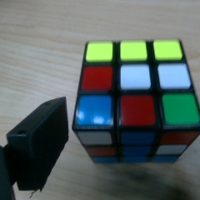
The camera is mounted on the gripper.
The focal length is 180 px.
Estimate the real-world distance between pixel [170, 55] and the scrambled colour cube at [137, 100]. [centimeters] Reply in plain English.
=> The actual distance between pixel [170, 55] and the scrambled colour cube at [137, 100] is close to 3.9 cm.
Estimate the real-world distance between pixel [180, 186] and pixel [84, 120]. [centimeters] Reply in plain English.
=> The actual distance between pixel [180, 186] and pixel [84, 120] is close to 8.2 cm.
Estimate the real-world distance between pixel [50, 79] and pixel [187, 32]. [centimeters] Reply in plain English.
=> The actual distance between pixel [50, 79] and pixel [187, 32] is close to 14.8 cm.
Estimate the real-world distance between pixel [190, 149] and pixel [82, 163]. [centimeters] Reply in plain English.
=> The actual distance between pixel [190, 149] and pixel [82, 163] is close to 7.6 cm.
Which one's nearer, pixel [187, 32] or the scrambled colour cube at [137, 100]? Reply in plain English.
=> Of pixel [187, 32] and the scrambled colour cube at [137, 100], nearest the camera position is the scrambled colour cube at [137, 100].
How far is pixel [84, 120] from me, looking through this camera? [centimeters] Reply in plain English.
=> The photo places pixel [84, 120] at a depth of 7.2 cm.
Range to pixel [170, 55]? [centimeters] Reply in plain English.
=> The distance between the lens and pixel [170, 55] is 9.4 cm.
